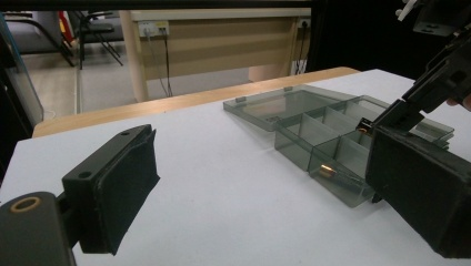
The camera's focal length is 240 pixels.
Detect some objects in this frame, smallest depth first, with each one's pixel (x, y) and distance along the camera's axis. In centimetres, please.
1. small copper metal part: [327, 172]; 26.3 cm
2. gray transparent compartment box: [314, 128]; 32.7 cm
3. white wall socket: [146, 28]; 144.3 cm
4. white wall socket: [307, 21]; 185.9 cm
5. black office chair: [34, 31]; 282.6 cm
6. black office chair: [89, 29]; 306.1 cm

